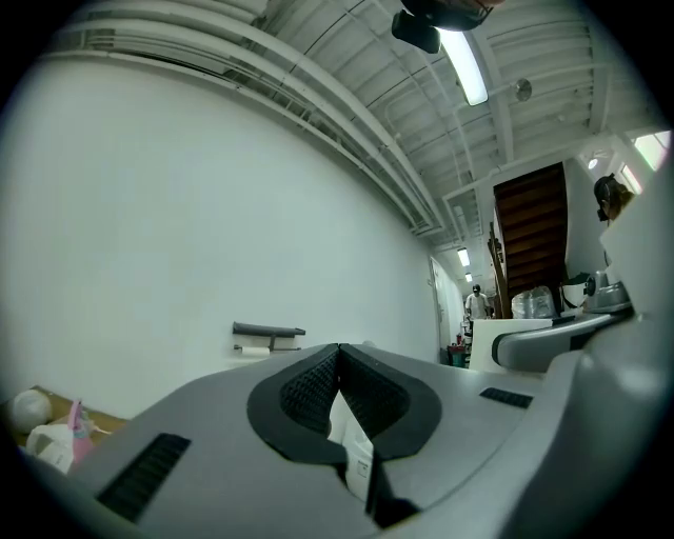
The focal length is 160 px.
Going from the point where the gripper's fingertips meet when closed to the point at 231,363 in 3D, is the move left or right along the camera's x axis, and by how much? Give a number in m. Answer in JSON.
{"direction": "left", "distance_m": 0.413}

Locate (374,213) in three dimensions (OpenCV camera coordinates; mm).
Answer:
(396, -566, 1563)

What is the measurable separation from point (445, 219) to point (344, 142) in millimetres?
2158

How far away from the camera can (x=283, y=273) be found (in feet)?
2.48

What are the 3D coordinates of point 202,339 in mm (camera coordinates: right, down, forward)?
(-488, 263, 455)

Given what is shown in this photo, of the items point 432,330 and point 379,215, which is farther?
point 432,330

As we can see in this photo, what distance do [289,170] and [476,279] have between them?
17.779 feet

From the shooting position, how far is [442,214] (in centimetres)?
225.1

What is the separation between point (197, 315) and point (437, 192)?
2.73 meters

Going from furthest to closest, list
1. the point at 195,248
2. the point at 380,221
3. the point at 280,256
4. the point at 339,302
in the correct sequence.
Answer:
the point at 380,221 > the point at 339,302 > the point at 280,256 > the point at 195,248

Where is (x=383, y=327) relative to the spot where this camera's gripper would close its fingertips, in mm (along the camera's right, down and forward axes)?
(384, 436, 1114)

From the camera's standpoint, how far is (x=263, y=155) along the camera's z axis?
80.5cm

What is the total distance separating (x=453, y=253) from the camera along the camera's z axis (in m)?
3.12

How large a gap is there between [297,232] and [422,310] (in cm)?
189.1

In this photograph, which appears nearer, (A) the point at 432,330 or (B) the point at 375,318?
(B) the point at 375,318

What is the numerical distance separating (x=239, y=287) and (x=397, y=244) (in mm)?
1672

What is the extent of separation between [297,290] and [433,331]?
2312mm

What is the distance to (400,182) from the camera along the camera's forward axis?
4.871 ft

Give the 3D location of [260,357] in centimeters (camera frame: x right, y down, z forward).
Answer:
(-31.1, 37.1, 57.4)

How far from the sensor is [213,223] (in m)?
0.57

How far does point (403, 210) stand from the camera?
6.046ft

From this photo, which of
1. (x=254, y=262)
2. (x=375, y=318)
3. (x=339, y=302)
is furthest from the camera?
(x=375, y=318)

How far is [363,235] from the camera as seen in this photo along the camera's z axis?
1321mm

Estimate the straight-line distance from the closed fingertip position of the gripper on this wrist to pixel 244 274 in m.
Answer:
0.65

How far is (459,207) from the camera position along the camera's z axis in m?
1.76

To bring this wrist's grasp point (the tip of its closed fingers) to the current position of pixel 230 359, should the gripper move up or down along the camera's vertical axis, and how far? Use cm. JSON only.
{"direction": "down", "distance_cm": 30.2}

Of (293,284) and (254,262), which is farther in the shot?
(293,284)
